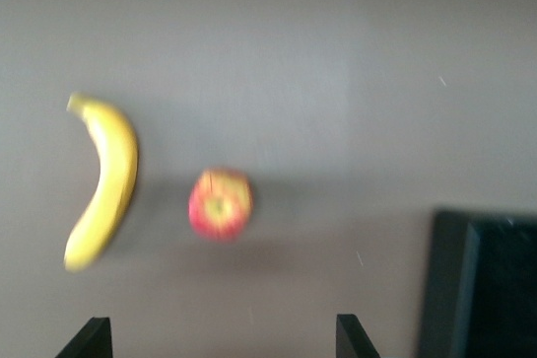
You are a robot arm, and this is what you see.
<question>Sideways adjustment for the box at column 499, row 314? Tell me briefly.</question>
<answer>Should be 25.5 centimetres to the right.</answer>
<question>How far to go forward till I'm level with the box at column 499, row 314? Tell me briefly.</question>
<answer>20.3 centimetres ahead.</answer>
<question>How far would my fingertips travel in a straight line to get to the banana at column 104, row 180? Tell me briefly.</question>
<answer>approx 29.5 centimetres</answer>
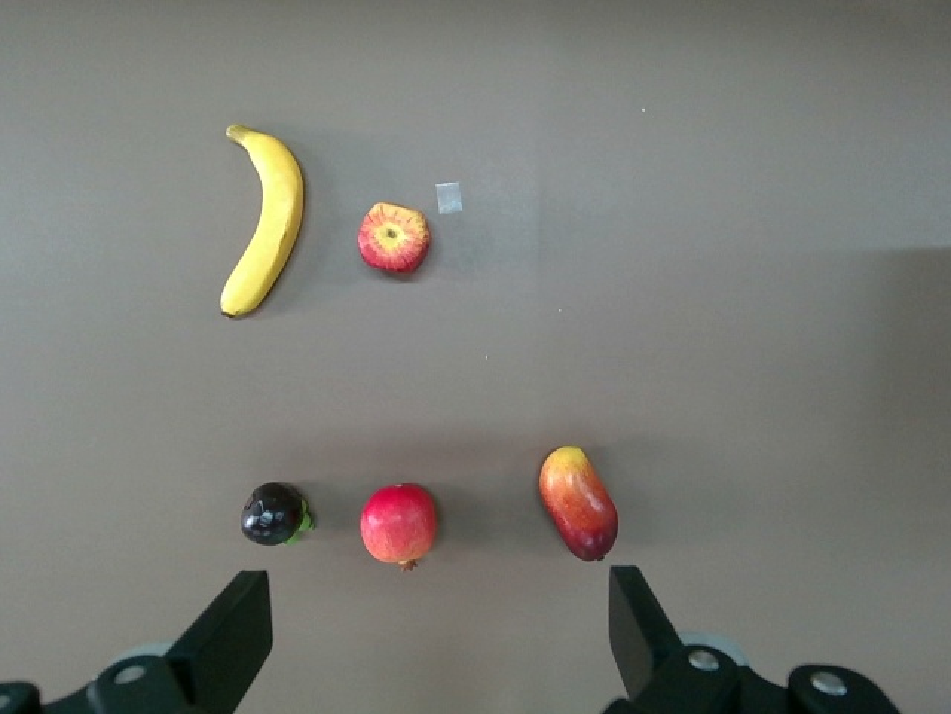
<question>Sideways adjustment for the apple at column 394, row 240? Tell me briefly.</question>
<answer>Should be 7.1 centimetres to the left.</answer>
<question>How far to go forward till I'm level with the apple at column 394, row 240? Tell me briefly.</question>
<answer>39.0 centimetres ahead.</answer>
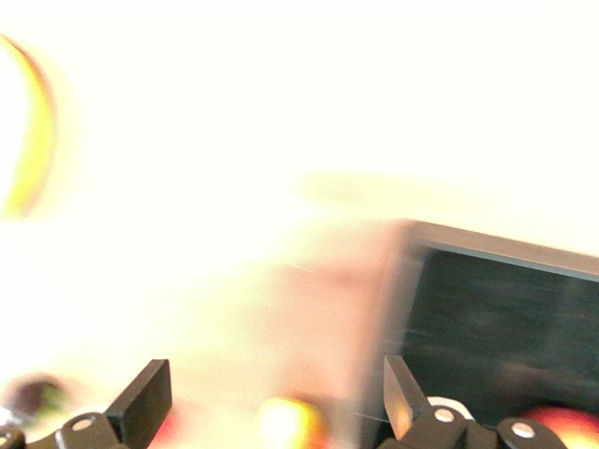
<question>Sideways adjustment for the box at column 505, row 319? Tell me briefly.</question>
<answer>Should be 20.0 centimetres to the right.</answer>
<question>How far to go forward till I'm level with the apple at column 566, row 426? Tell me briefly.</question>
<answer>14.8 centimetres ahead.</answer>
